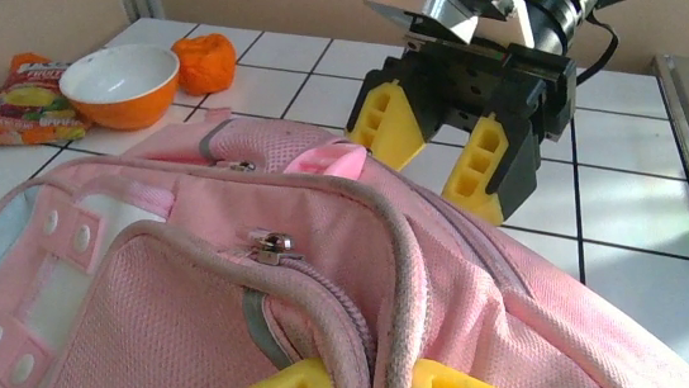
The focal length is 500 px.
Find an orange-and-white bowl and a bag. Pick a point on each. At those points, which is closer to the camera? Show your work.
Orange-and-white bowl: pixel (120, 88), depth ≈ 54.4 cm
Bag: pixel (136, 287), depth ≈ 13.1 cm
Comparison: 13.1 < 54.4
Closer: bag
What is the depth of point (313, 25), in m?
0.719
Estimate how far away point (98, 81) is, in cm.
53.3
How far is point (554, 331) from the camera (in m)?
0.098
